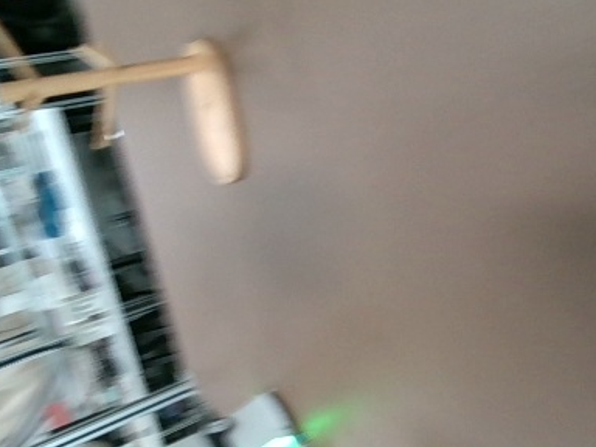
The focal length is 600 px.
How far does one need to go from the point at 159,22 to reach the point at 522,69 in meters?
0.814

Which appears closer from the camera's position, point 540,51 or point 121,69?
point 540,51

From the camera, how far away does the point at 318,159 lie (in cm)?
73.5

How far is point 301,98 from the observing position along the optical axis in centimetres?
73.2

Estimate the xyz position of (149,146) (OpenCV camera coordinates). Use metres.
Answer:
(-0.329, -0.170, 1.404)

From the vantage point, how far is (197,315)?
149.3cm

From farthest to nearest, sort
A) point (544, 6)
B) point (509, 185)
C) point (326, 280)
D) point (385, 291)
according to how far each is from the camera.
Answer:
point (326, 280) > point (385, 291) > point (509, 185) > point (544, 6)

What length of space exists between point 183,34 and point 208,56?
0.113 m

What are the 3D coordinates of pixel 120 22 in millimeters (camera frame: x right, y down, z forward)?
(-360, -409, 1301)

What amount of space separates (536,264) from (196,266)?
0.990 m

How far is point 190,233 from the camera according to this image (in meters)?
1.335

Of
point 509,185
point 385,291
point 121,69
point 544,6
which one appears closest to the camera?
point 544,6

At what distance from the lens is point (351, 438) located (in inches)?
35.23

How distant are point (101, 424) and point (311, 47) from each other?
4.887 feet

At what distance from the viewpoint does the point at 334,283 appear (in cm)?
79.6

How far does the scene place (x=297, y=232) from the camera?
84.9cm

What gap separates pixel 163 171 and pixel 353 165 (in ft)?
2.589

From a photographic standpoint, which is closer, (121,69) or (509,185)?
(509,185)

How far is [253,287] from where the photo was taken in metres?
1.074

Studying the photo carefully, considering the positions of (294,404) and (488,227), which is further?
(294,404)

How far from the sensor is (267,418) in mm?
1121

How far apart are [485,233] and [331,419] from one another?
1.768ft

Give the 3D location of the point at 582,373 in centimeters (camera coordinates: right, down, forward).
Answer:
(22.8, 12.0, 45.4)
